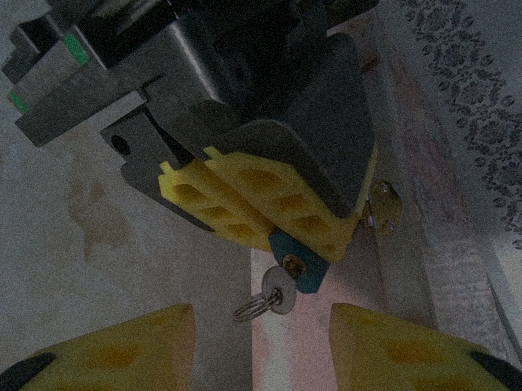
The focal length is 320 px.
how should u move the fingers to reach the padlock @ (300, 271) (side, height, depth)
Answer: Right by 1.2 centimetres; up by 0.6 centimetres; forward by 1.5 centimetres.
